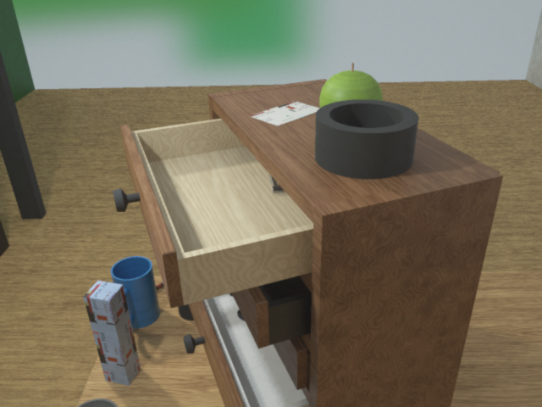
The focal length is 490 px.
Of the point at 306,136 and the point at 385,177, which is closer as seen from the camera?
the point at 385,177

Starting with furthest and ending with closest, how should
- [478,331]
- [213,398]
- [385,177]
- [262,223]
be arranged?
[478,331]
[213,398]
[262,223]
[385,177]

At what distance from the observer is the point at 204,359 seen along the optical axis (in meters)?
0.844

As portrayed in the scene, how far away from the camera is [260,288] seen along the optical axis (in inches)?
20.37

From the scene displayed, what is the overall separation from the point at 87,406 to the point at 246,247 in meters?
0.476

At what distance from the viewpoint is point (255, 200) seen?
0.616 m

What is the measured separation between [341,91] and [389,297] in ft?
0.765

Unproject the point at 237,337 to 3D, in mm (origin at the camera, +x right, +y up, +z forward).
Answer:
(-51, -202, 748)

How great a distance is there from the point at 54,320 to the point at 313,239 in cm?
195.7

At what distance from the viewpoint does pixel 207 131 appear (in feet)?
2.415

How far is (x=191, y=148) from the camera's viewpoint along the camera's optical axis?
0.739m

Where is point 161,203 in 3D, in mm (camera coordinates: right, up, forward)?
(-114, 0, 515)

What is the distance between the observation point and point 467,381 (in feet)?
2.594

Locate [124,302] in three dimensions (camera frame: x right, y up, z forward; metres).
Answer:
(-0.224, -0.151, 0.756)

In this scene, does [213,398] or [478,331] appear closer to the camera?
[213,398]

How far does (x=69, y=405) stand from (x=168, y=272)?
1569 millimetres

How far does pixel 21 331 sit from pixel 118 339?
155.5 centimetres

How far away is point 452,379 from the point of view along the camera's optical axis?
0.620 meters

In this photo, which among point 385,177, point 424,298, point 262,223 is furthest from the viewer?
point 262,223

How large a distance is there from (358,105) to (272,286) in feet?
0.767

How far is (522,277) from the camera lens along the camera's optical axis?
40.10 inches

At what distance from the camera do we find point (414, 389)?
0.599 meters

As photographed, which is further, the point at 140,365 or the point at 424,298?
the point at 140,365
